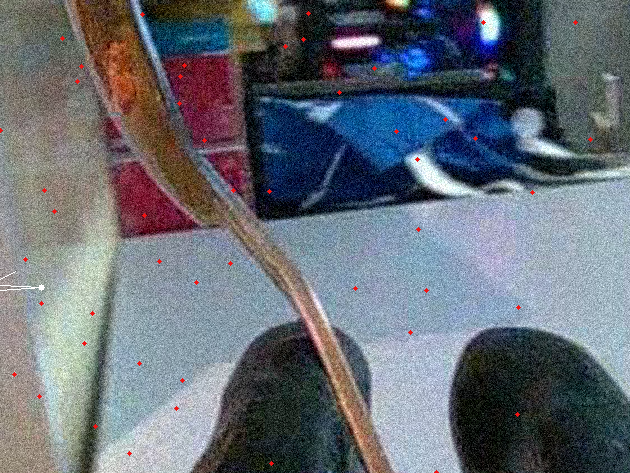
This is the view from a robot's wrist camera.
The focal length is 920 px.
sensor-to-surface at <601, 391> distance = 80 mm.
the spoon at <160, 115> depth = 106 mm.
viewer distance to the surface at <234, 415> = 82 mm.
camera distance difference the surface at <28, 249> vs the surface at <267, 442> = 452 mm.
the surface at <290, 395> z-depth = 84 mm.
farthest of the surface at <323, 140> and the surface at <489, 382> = The surface at <323, 140>.
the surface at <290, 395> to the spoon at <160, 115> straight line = 39 mm.
